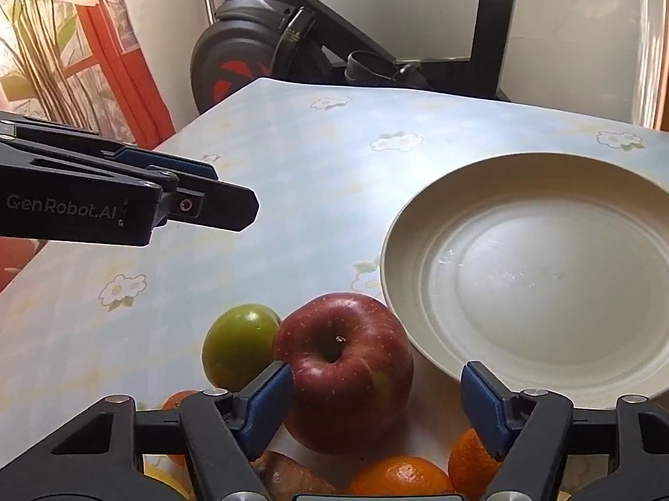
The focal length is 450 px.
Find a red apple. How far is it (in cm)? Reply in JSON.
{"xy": [346, 349], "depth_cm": 17.5}
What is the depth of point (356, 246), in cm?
29.8
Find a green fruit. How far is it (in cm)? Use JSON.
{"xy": [235, 351], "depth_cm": 20.1}
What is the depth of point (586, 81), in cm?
92.0
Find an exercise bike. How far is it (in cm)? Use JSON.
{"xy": [269, 28], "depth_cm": 85.9}
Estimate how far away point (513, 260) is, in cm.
25.9
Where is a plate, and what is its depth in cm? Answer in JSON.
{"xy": [564, 272], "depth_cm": 24.4}
